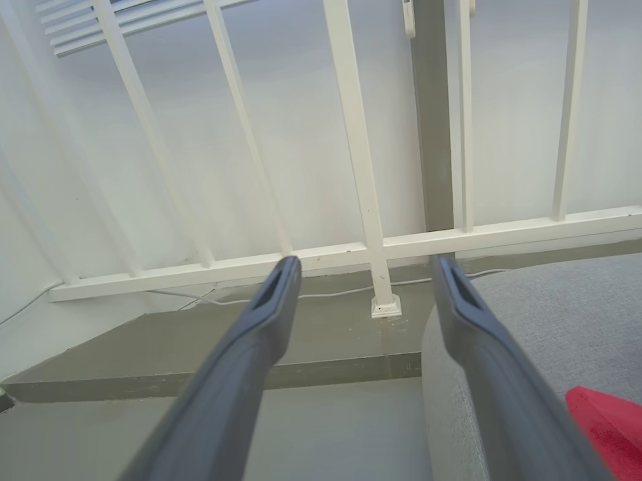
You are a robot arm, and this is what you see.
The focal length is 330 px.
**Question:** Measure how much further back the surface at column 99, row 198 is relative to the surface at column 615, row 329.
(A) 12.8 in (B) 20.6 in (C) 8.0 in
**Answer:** B

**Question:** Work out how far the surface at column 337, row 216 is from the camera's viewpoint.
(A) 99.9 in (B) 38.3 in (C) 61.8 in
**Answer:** B

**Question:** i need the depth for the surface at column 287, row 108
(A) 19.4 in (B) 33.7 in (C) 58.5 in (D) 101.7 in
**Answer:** B

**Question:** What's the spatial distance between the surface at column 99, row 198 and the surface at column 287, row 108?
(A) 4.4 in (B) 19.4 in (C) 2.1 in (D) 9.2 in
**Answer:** B

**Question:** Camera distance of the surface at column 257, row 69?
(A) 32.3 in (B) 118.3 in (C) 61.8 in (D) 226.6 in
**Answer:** A

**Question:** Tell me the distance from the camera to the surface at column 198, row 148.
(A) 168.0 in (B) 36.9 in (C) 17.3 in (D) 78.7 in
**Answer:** B

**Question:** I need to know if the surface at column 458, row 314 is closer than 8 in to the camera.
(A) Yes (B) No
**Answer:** A

